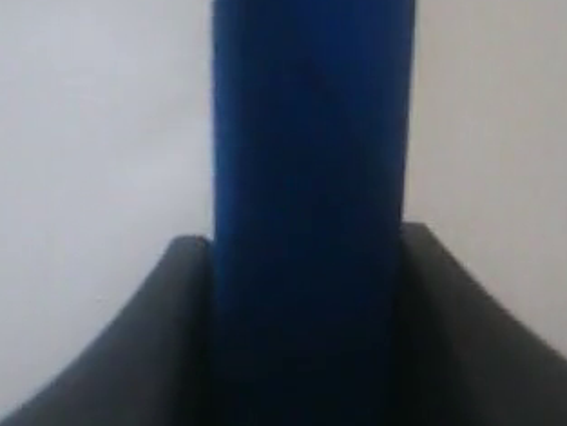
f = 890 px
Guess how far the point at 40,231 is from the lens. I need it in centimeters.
51.0 cm
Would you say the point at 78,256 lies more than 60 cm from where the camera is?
No
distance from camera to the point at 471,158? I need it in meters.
0.467 m
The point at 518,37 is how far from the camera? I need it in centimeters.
43.2 cm
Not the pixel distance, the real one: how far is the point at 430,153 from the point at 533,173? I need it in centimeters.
9.2 cm
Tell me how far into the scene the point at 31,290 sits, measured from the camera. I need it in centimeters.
51.7 cm
